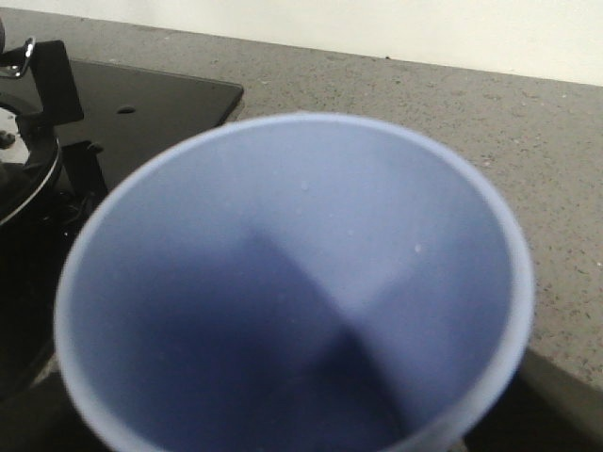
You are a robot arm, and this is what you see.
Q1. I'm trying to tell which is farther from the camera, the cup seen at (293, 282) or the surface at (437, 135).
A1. That would be the surface at (437, 135).

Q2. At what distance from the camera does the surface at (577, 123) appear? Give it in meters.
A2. The surface at (577, 123) sits about 0.345 meters away.

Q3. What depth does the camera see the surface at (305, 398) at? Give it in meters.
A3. Estimated at 0.143 meters.

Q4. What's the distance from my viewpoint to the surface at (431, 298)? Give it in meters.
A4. The camera is 0.100 meters from the surface at (431, 298).

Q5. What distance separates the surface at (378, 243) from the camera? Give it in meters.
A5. 0.111 meters.

